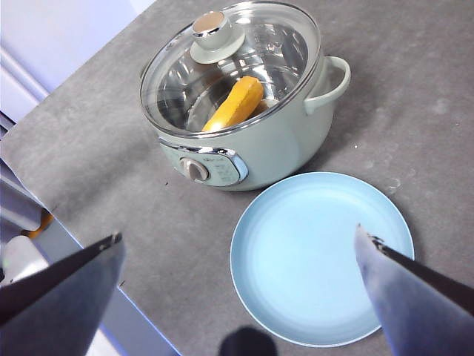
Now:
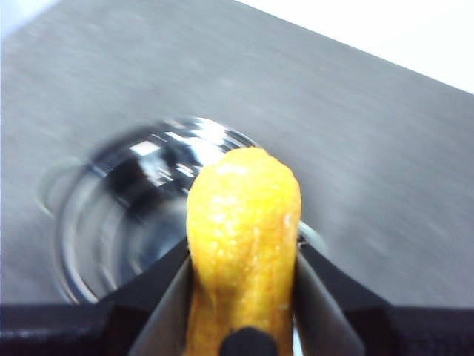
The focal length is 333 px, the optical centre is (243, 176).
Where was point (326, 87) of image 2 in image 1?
out of view
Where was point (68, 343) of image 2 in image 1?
on the gripper
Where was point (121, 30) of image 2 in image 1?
out of view
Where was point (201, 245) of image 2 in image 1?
moved
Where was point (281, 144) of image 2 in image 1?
[342, 47]
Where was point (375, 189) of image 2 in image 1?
[441, 66]
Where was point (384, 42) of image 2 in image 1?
out of view
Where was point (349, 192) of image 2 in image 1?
[411, 73]
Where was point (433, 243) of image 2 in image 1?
out of view
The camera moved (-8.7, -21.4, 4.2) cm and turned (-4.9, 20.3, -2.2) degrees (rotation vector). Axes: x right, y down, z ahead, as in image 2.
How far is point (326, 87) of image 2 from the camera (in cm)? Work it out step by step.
Same point in image 1: out of view, so can't triangulate
Depth: about 58.8 cm
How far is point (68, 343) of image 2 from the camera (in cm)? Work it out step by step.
Same point in image 1: it moves with the camera, so can't triangulate
Depth: about 5.2 cm
